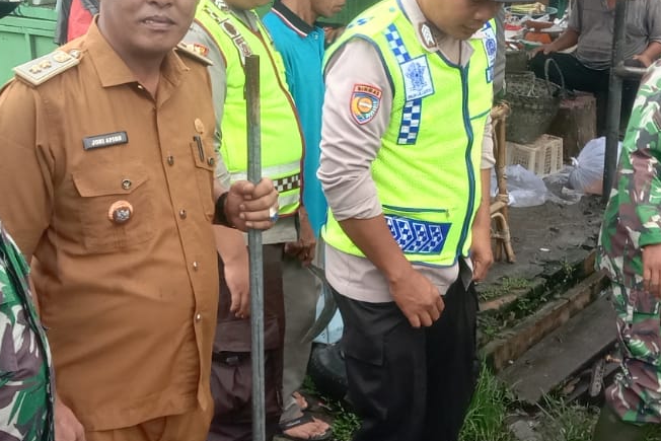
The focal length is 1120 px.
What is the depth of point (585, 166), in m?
7.074
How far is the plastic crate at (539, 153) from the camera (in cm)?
732.8
